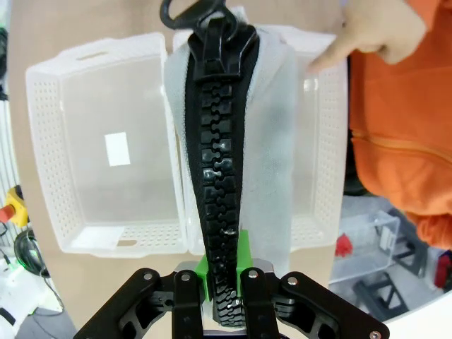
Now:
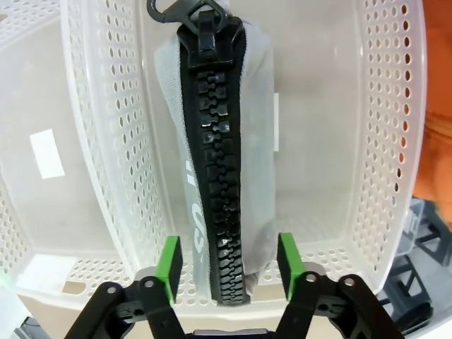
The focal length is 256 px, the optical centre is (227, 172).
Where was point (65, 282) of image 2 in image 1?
[118, 241]
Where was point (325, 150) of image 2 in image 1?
[296, 154]
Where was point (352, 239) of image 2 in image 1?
[316, 213]
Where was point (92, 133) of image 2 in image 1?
[174, 133]
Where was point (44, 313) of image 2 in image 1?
[72, 287]
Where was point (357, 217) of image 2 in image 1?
[318, 197]
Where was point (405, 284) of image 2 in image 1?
[385, 299]
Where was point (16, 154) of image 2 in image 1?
[89, 147]
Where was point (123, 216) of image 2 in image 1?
[185, 181]
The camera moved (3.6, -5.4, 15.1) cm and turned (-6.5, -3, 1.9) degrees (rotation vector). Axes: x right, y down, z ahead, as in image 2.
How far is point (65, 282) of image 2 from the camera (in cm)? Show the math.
Same point in image 1: (118, 241)
Lens distortion: too large to triangulate
Depth ≈ 22.7 cm
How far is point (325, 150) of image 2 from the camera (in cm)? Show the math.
Same point in image 1: (296, 154)
Lens distortion: too large to triangulate
Depth ≈ 21.6 cm
